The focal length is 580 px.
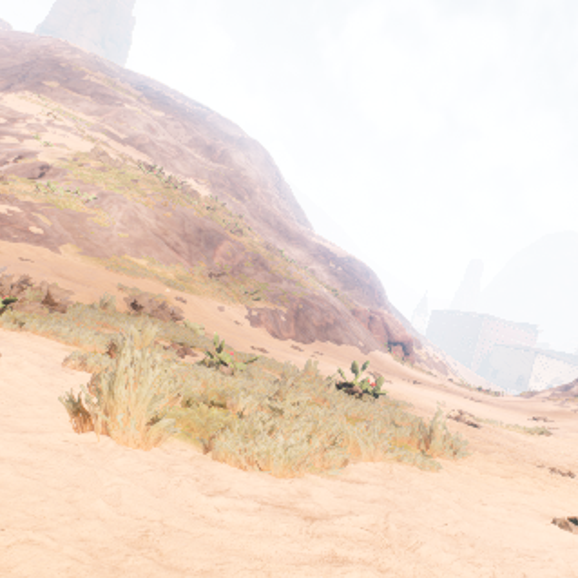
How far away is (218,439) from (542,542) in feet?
6.40

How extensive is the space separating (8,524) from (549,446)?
9559 mm

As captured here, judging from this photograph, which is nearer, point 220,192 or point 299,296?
point 299,296

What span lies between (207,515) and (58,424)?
46.6 inches

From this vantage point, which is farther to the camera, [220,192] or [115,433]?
[220,192]

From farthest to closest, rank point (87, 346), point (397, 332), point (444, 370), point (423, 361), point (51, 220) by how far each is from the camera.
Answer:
point (444, 370) → point (423, 361) → point (397, 332) → point (51, 220) → point (87, 346)

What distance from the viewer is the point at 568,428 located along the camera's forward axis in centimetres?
1286

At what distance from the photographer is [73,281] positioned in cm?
1547

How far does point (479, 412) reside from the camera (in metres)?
14.1

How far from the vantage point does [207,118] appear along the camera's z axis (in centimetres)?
7181

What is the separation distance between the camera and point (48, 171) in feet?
85.0

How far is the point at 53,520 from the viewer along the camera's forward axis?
195cm

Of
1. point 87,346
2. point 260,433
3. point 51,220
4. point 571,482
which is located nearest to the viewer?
point 260,433

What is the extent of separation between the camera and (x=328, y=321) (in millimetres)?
28676

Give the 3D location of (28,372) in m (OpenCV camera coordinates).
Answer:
(-1.75, 0.60, 4.36)

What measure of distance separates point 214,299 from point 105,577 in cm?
1991

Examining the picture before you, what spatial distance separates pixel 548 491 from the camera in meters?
4.75

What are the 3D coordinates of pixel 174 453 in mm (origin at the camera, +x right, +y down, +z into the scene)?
(-566, 864, 3104)

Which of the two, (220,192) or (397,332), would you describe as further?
(220,192)

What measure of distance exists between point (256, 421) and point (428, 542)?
170 cm

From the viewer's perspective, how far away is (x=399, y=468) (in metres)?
4.18

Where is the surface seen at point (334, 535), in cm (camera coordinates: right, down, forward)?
(19, 102, 233)

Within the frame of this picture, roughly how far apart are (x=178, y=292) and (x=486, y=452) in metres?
13.9
